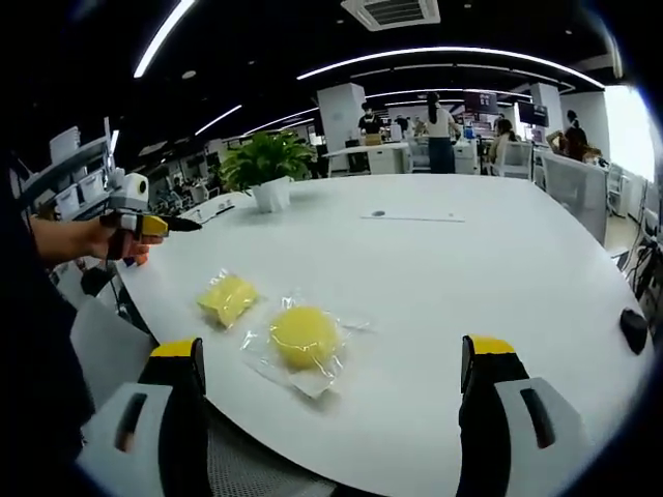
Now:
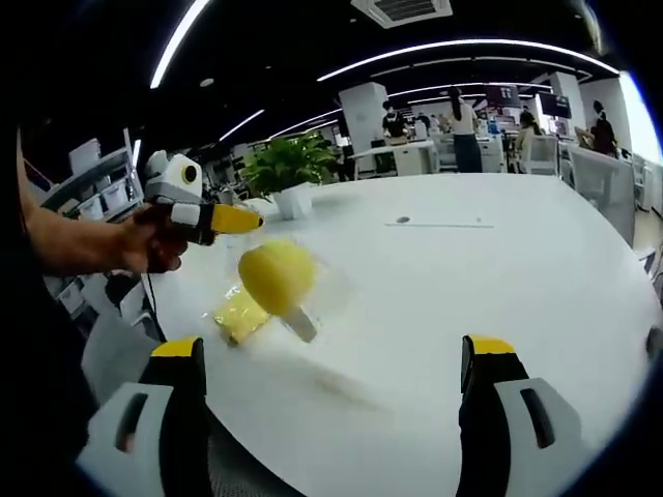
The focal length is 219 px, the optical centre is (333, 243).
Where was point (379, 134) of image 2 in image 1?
[354, 134]
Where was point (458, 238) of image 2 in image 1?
[432, 231]
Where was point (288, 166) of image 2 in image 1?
[268, 160]
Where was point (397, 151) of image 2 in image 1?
[371, 152]
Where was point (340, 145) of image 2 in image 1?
[313, 144]
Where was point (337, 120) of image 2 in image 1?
[313, 119]
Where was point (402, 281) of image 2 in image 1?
[381, 267]
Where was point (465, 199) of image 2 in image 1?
[439, 197]
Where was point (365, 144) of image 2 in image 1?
[339, 144]
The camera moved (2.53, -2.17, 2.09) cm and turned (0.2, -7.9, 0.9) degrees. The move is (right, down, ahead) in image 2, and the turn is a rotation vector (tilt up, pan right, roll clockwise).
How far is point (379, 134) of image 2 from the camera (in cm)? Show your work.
Match in image 1: (354, 134)
Lens distortion: too large to triangulate
Depth ≈ 487.5 cm
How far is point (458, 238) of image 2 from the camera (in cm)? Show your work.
Match in image 1: (432, 231)
Lens distortion: too large to triangulate
Depth ≈ 42.2 cm
